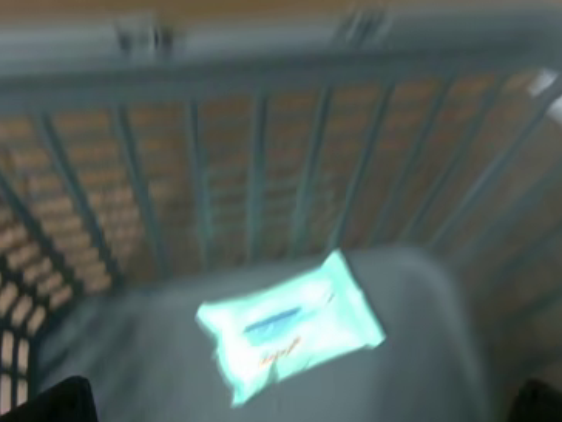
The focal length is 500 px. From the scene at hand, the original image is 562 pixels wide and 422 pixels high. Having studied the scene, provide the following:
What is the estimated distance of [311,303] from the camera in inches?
16.08

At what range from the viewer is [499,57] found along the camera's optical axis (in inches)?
10.51

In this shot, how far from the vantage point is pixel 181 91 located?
23.2 cm

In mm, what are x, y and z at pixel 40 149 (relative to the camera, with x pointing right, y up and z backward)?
(-117, 30, -250)

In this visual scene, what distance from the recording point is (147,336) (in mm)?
404

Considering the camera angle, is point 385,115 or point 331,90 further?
point 385,115

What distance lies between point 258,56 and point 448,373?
312mm

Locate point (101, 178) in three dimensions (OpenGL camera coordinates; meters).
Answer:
(-0.099, 0.018, -0.282)

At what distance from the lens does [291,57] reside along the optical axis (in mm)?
233

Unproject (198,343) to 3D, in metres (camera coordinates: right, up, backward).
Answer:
(-0.066, -0.108, -0.405)

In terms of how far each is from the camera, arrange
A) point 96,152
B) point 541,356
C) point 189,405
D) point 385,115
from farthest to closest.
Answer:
point 189,405 → point 541,356 → point 385,115 → point 96,152

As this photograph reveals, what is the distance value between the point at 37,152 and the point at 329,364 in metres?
0.270

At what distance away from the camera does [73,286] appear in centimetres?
38.5

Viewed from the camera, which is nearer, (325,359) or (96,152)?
(96,152)

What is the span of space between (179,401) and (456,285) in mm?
253

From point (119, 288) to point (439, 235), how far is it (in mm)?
272

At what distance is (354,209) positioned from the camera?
0.382 m

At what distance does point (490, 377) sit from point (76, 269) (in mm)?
335

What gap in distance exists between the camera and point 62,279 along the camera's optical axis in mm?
368

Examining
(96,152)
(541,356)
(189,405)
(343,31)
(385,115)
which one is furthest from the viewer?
(189,405)

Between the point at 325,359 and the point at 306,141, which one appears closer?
the point at 306,141

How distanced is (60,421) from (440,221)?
14.76 inches

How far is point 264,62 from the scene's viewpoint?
0.231 metres
